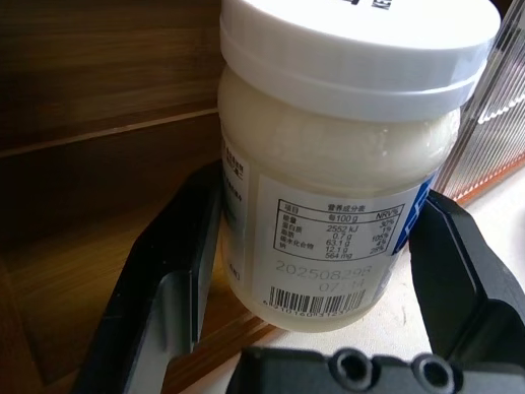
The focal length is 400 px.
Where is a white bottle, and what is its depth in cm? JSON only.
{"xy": [354, 53], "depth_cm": 5.7}
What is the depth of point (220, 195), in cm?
9.4
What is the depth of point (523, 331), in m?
0.065
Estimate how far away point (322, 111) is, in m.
0.063
